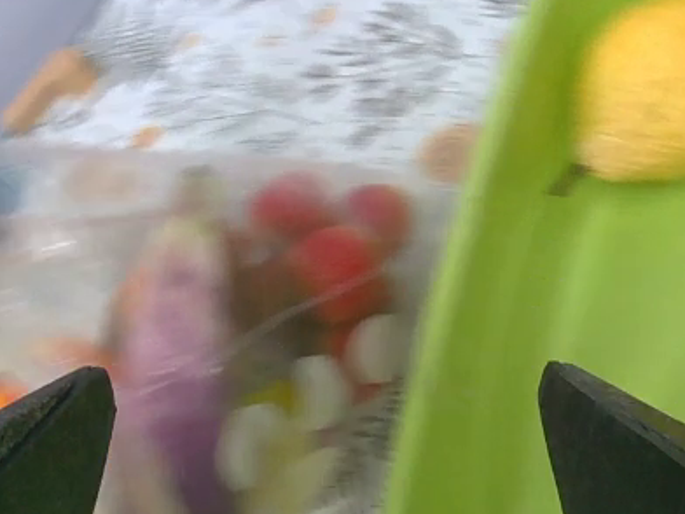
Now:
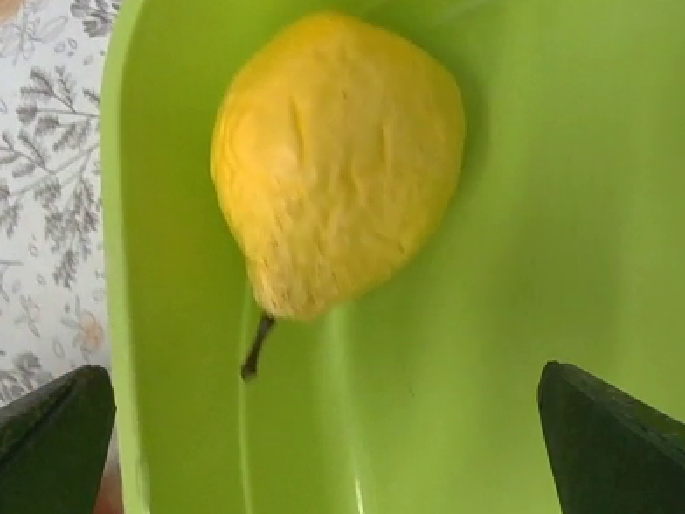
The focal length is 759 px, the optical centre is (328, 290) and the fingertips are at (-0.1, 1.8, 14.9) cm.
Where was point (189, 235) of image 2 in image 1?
[548, 96]
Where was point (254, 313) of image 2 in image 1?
[564, 161]
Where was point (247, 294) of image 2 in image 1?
[563, 148]
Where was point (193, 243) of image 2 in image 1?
[547, 102]
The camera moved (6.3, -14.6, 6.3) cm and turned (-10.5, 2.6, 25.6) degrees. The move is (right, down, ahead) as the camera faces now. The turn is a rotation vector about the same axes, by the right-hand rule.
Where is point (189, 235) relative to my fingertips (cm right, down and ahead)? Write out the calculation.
Same point in image 1: (548, 96)
Lens distortion: small
Without the rotation = (548, 96) rotated by (10.5, -2.6, -25.6) degrees = (384, -130)
Disparity in y = -130 − 235 = -365 px
Pixels from centre = -130 − 290 = -420 px
Depth = (focal length × move down − pixels from centre × move ahead) ÷ disparity = (759 × (-14.6) − (-420) × 6.3) ÷ (-365) = (-11081.4 − (-2646)) ÷ (-365) = -8435.4 ÷ (-365) = 23.1 cm
Right of the camera = (x − centre x) × depth ÷ focal length = (189 − 328) × 23.1 ÷ 759 = -4.2 cm
Down from the camera = (y − centre y) × depth ÷ focal length = (235 − 290) × 23.1 ÷ 759 = -1.7 cm
Offset = (right, down, depth) − fingertips = (-4.2, -1.7, 23.1) − (-0.1, 1.8, 14.9) = (-4.1, -3.5, 8.2) cm
Between the fingers? no
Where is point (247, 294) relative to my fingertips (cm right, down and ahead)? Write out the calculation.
Same point in image 1: (563, 148)
Lens distortion: small
Without the rotation = (563, 148) rotated by (10.5, -2.6, -25.6) degrees = (421, -83)
Disparity in y = -83 − 294 = -377 px
Pixels from centre = -83 − 290 = -373 px
Depth = (focal length × move down − pixels from centre × move ahead) ÷ disparity = (759 × (-14.6) − (-373) × 6.3) ÷ (-377) = (-11081.4 − (-2349.9)) ÷ (-377) = -8731.5 ÷ (-377) = 23.2 cm
Right of the camera = (x − centre x) × depth ÷ focal length = (247 − 328) × 23.2 ÷ 759 = -2.5 cm
Down from the camera = (y − centre y) × depth ÷ focal length = (294 − 290) × 23.2 ÷ 759 = 0.1 cm
Offset = (right, down, depth) − fingertips = (-2.5, 0.1, 23.2) − (-0.1, 1.8, 14.9) = (-2.4, -1.7, 8.3) cm
Between the fingers? no
